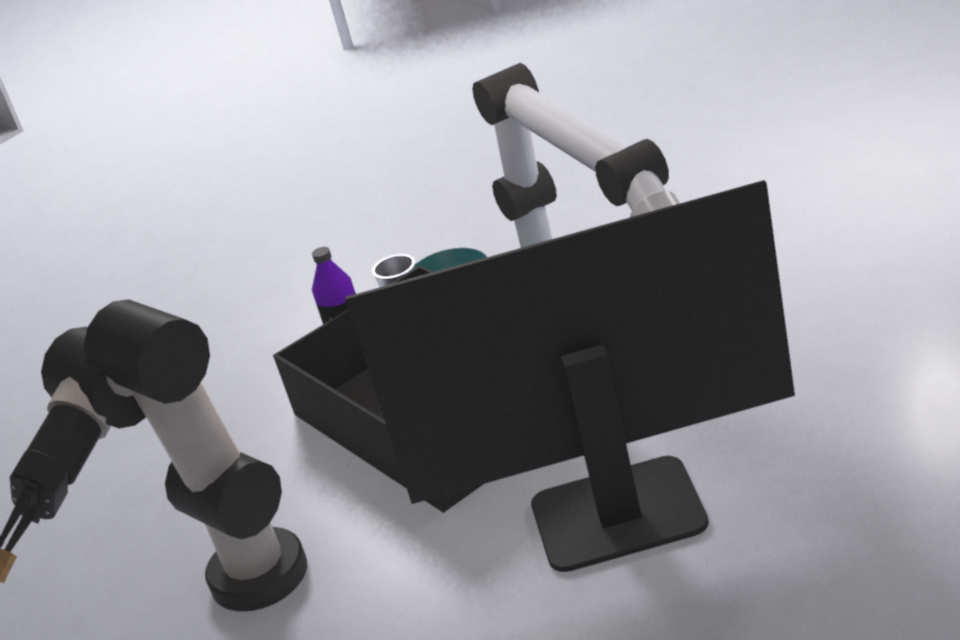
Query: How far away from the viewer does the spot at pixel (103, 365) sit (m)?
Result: 1.81
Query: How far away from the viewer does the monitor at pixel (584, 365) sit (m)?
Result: 1.83
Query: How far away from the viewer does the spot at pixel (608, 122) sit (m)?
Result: 3.01
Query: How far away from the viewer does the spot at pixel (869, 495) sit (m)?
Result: 1.93
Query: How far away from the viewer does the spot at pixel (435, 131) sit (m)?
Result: 3.16
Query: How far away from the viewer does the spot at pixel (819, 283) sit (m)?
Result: 2.36
